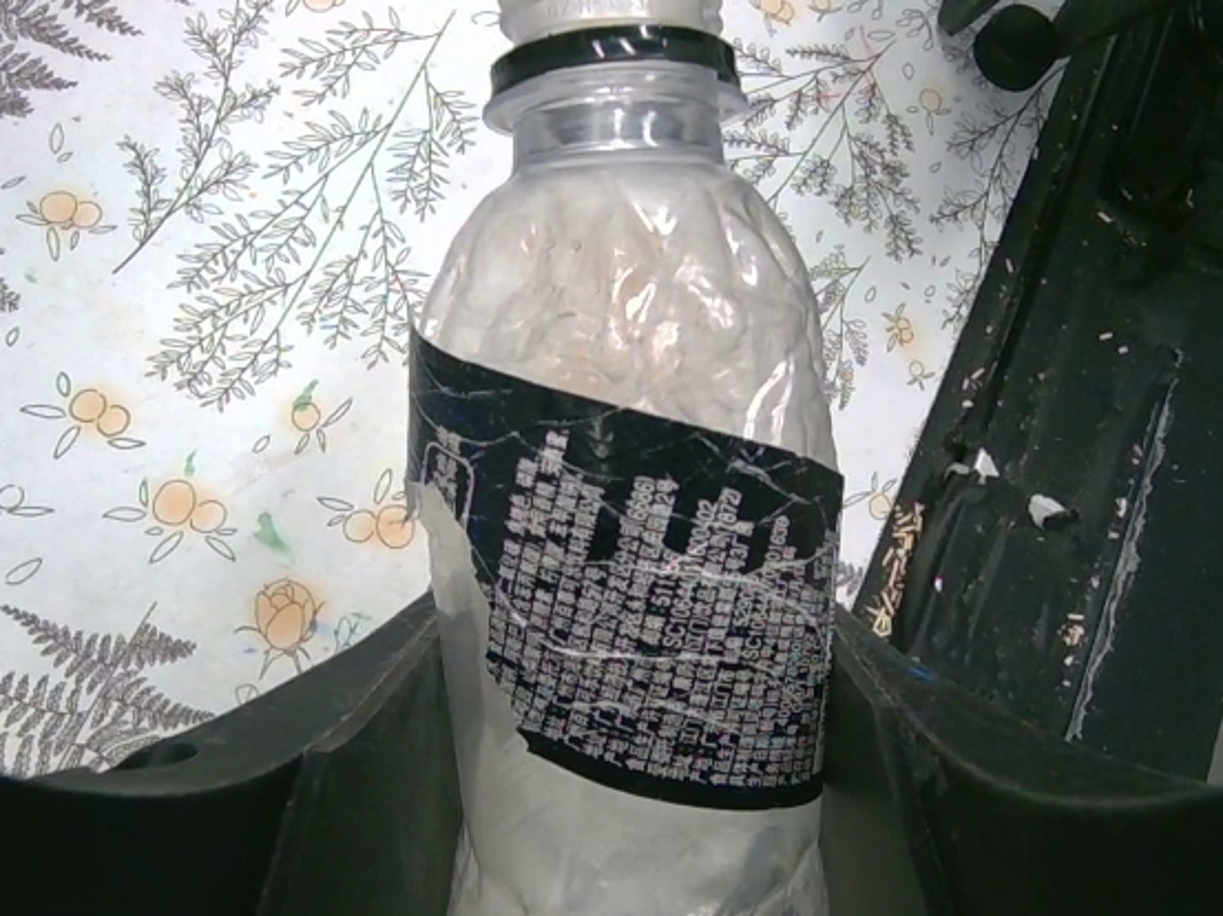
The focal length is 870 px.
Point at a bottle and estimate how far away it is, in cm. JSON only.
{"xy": [626, 481], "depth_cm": 8.7}
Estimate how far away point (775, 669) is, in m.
0.096
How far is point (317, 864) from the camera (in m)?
0.074
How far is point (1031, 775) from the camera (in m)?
0.070
